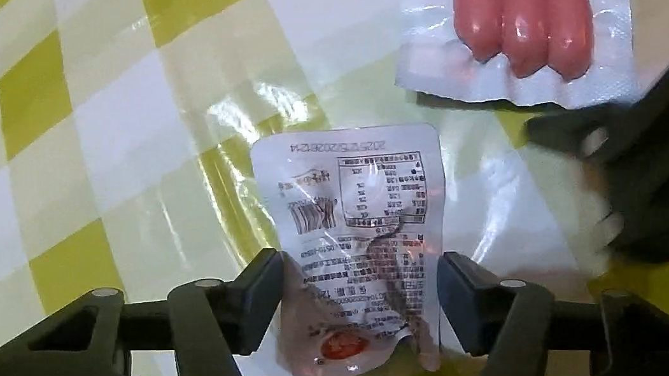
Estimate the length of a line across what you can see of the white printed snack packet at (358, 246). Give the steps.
True size ≈ 7.9 cm
Opposite edges: (342, 129), (376, 368)
Size in pixels = √((376 - 342)² + (368 - 129)²) = 241 px
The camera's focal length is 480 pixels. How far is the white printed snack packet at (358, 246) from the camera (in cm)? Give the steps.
Distance = focal length × true size / size in pixels = 480 × 7.9 / 241 = 15.7 cm
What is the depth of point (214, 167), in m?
0.178
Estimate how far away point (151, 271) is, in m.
0.174
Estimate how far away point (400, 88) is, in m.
0.172
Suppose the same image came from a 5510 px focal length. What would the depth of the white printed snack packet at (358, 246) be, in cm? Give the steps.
Distance = focal length × true size / size in pixels = 5510 × 7.9 / 241 = 180.6 cm
